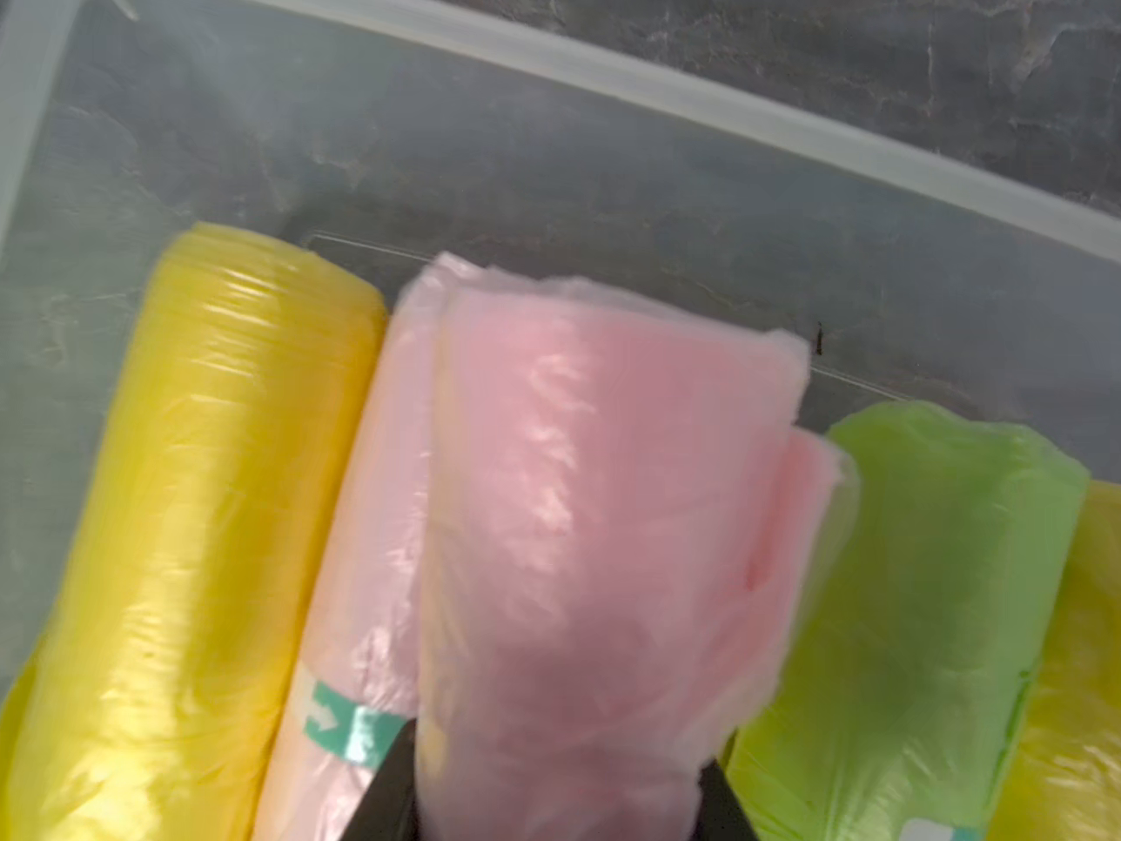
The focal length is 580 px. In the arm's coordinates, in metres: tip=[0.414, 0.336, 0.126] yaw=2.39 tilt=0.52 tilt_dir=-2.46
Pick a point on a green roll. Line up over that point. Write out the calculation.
Green roll: at (920, 630)
Where the gripper would land: (519, 600)
Error right in the image: about 0.074 m
Error up in the image: about 0.016 m (measured parallel to the ground, though from here the point appears below the landing spot)
Image right, in the arm's axes = (cos(yaw), sin(yaw)) = (cos(2.39), sin(2.39)) = (-0.731, 0.683)
Image up, in the arm's axes = (-sin(yaw), cos(yaw)) = (-0.683, -0.731)
Move = error right * image right + error up * image up = 0.074 * (-0.731, 0.683) + 0.016 * (-0.683, -0.731) = (-0.065, 0.039) m
Target = tip + move = (0.414, 0.336) + (-0.065, 0.039) = (0.349, 0.375) m
Length of the move = sqrt((-0.065)^2 + 0.039^2) = 0.076 m
Lined up before moving (within 0.02 m)? 0.076 >= 0.02, so no
